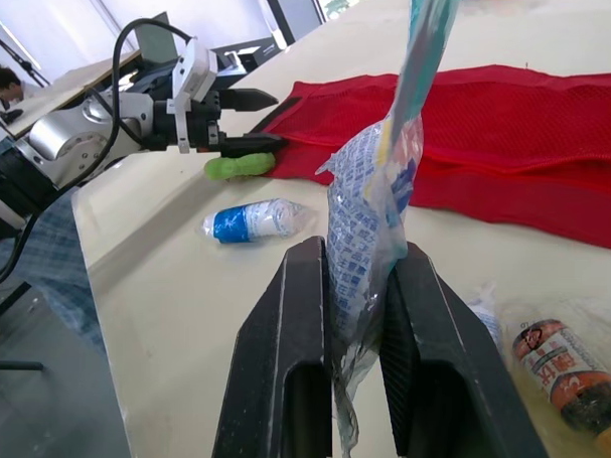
Operator: What's the distance from my viewpoint to the point at 563,119?
Robot: About 27.9 centimetres from the camera.
Operator: What's the distance from my viewpoint to the point at 486,136?
Robot: About 29.8 centimetres from the camera.
Operator: What's the distance from my viewpoint to the point at 159,220?
Robot: About 45.4 centimetres from the camera.
Operator: What's the distance from my viewpoint to the point at 473,295?
Robot: About 22.3 centimetres from the camera.
Operator: What's the distance from my viewpoint to the point at 314,306?
Robot: About 6.3 centimetres from the camera.
Operator: What's the distance from my viewpoint to the point at 103,303?
Robot: About 38.5 centimetres from the camera.
